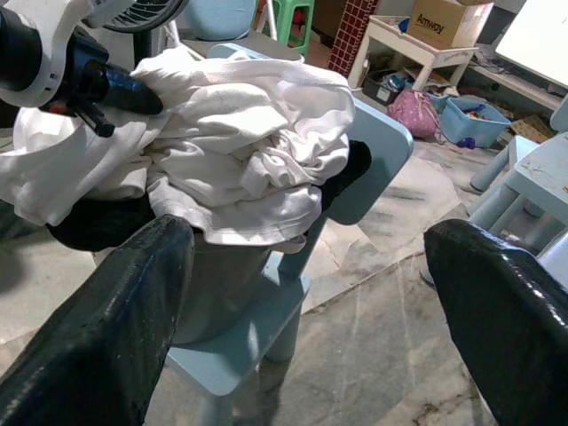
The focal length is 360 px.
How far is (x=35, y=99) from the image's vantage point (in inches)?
8.99

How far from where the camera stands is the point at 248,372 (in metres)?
0.58

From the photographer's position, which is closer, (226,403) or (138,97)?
(138,97)

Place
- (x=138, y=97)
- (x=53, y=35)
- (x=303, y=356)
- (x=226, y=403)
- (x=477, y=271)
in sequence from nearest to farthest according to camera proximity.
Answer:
(x=477, y=271) < (x=53, y=35) < (x=138, y=97) < (x=226, y=403) < (x=303, y=356)

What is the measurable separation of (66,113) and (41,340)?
253mm

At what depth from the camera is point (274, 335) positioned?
64.2 centimetres

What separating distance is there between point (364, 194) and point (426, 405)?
2.181ft

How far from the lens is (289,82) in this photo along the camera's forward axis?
39.9 cm

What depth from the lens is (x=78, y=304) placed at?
0.06 meters

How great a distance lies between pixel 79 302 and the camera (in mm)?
61

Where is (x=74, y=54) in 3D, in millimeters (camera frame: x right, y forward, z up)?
(-141, 241, 104)

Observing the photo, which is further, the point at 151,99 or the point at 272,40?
the point at 272,40

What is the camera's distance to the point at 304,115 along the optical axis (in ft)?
1.35

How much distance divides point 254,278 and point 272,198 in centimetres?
21.7

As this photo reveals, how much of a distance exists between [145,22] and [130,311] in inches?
29.68

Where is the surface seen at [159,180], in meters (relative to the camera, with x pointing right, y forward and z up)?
(-0.118, 0.343, 0.028)

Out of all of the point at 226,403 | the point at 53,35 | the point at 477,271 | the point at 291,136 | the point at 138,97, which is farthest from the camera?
the point at 226,403

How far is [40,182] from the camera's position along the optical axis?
0.972 feet

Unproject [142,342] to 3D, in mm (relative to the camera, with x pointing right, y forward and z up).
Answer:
(-27, 69, -26)

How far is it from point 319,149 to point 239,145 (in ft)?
0.29

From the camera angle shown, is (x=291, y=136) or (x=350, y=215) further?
(x=350, y=215)

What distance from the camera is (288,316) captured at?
2.214 feet

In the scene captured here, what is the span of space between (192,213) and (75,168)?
0.338 feet
